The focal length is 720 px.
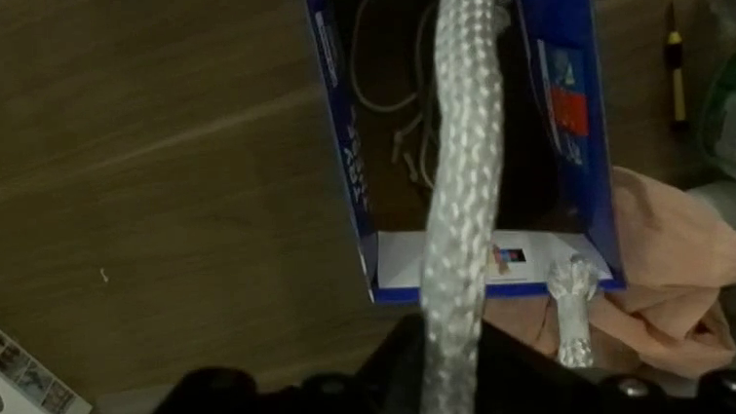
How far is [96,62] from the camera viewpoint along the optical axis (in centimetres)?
66.5

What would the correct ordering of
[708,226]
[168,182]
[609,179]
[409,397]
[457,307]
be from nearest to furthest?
[409,397]
[457,307]
[609,179]
[708,226]
[168,182]

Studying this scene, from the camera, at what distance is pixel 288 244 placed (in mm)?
718

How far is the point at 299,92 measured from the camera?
67.1 centimetres

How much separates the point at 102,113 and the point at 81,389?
0.322 m

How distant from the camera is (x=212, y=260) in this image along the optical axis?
72.5 cm

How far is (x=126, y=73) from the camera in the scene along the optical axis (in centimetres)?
66.7

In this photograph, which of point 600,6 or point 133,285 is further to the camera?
point 133,285

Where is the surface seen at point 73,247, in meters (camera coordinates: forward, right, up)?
(0.724, -0.308, -0.042)

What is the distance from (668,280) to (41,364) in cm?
63.9

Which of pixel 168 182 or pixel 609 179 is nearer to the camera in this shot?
pixel 609 179

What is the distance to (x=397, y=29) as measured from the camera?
64.7 centimetres

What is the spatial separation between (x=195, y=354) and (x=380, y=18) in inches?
15.74

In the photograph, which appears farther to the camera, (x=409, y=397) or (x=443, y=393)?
(x=443, y=393)

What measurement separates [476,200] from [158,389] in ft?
2.321

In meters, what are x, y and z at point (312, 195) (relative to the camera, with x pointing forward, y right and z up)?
(0.701, -0.055, 0.011)

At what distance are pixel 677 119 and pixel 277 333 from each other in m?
0.433

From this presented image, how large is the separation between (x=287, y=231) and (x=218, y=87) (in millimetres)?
155

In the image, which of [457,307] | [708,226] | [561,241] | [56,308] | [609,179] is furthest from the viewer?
[56,308]

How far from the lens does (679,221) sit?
22.69 inches

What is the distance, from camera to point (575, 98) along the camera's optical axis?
0.455 metres

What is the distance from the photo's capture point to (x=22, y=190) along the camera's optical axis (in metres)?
0.707

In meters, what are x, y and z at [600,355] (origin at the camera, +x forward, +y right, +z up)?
(0.706, 0.224, -0.145)
